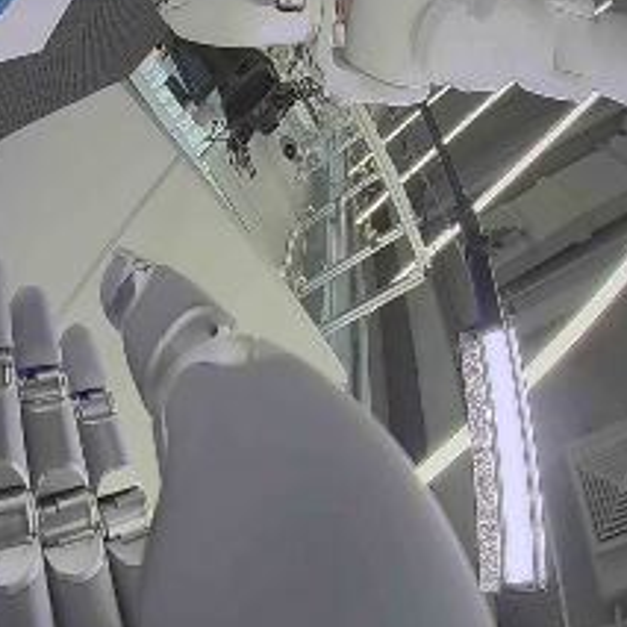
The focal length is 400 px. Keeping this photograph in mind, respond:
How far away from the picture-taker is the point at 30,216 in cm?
101.8

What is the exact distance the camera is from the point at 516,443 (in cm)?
63.5

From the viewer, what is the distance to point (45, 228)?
106.3 centimetres

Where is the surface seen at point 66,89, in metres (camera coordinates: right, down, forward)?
(-0.331, -0.280, 0.481)

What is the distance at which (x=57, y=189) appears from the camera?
109.1 centimetres

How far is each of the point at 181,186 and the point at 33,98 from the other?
102.3 cm

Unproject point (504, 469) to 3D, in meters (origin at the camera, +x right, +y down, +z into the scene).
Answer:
(0.331, 0.190, 0.628)

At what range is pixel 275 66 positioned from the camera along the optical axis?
198.7 cm

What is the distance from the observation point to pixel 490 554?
57.2 cm

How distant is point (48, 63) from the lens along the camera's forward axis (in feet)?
1.22

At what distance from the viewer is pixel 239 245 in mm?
1421

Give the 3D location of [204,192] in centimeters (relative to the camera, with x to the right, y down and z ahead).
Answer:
(-37.9, -36.1, 141.5)

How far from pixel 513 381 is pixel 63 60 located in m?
0.78

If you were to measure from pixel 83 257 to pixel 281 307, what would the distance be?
0.70 meters

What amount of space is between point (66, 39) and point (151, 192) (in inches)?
42.25

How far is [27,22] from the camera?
0.27m
